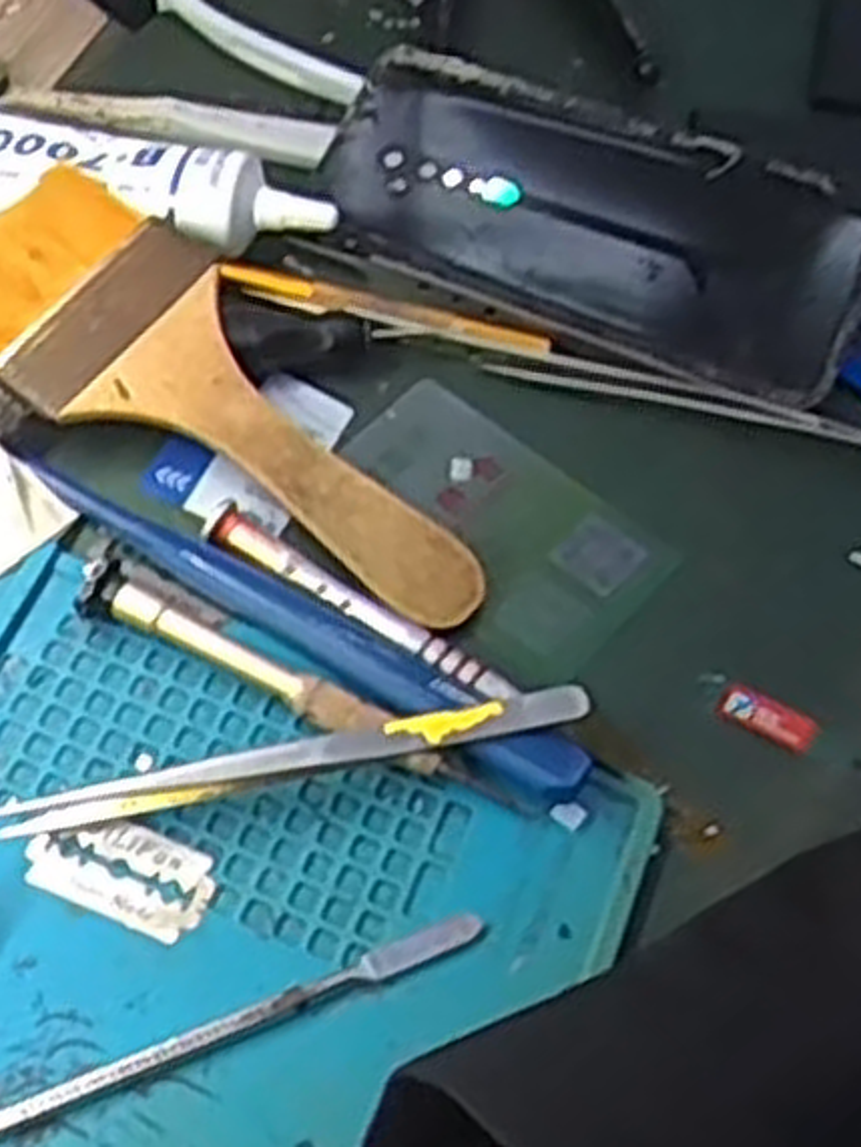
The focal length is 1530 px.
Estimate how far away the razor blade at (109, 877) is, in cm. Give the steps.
Opposite edges: (30, 840), (204, 915)
Real size ≈ 4.3 cm
Apparent size = √((204 − 30)² + (915 − 840)²) = 189 px
Depth = focal length × real size ÷ apparent size = 1530 × 4.3 ÷ 189 = 34.8 cm
